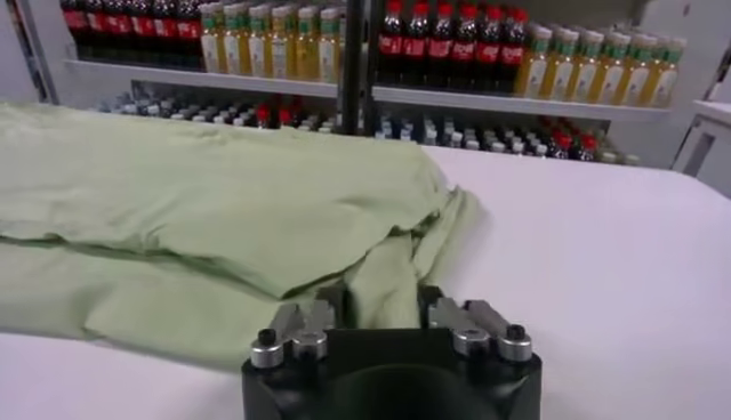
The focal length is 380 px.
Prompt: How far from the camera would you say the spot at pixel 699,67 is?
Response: Approximately 99.7 cm

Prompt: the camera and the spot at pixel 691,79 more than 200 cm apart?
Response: No

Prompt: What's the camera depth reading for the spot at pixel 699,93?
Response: Approximately 98.6 cm

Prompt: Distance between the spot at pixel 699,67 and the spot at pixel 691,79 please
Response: Approximately 3.0 cm

